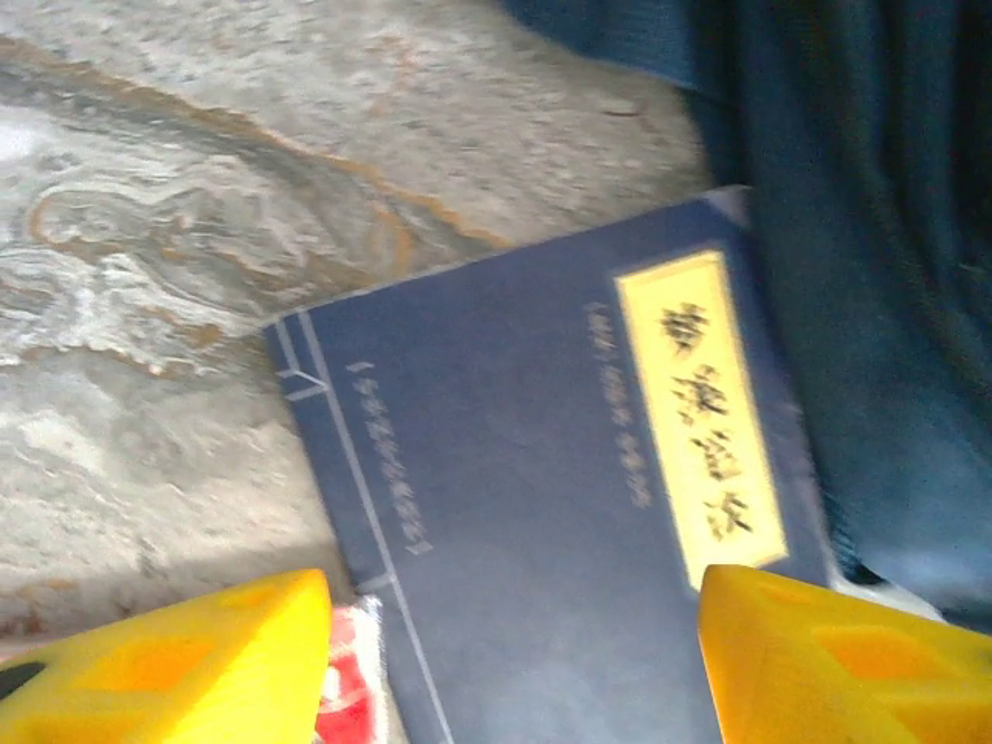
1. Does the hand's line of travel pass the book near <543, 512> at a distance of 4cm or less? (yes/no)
yes
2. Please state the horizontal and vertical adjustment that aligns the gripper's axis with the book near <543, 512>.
1.0cm right, then 2.7cm down.
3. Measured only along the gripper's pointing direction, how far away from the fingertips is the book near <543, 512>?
5.3cm forward.
